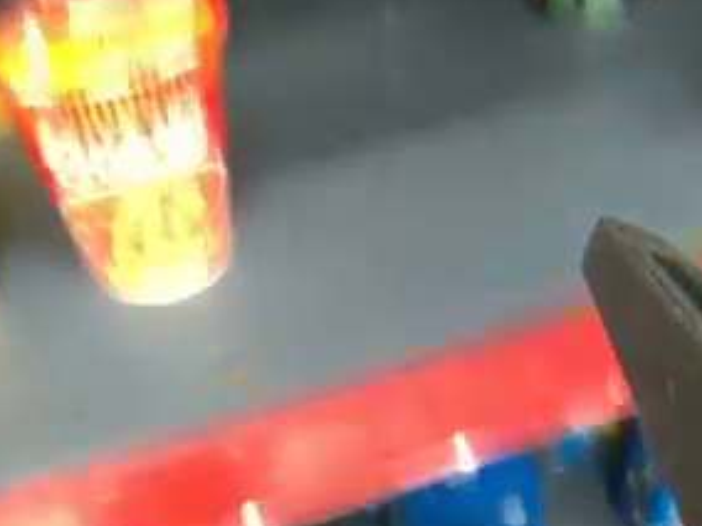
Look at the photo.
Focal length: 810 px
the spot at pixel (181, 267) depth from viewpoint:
0.32 m
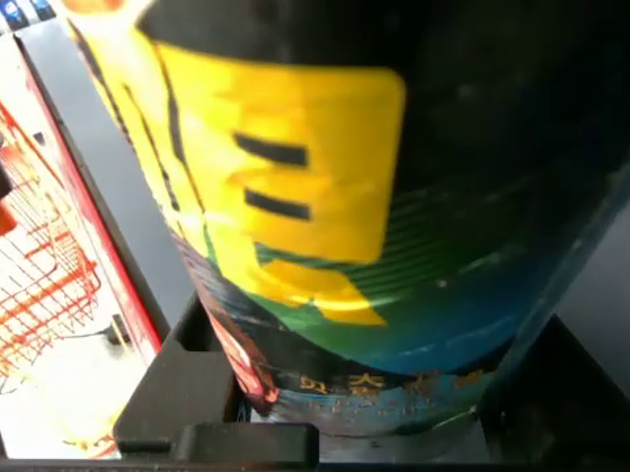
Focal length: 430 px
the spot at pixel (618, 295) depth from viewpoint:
0.25 m
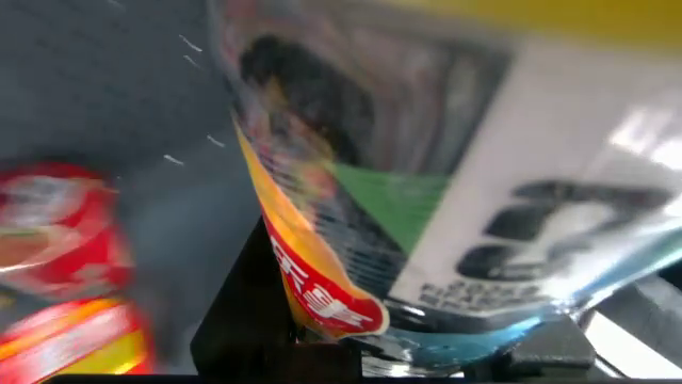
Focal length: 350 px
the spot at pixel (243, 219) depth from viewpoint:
0.40 m
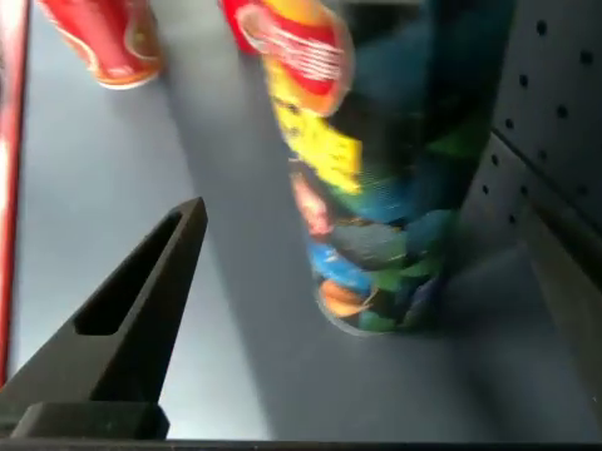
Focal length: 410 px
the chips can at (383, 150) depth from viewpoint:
0.12 m
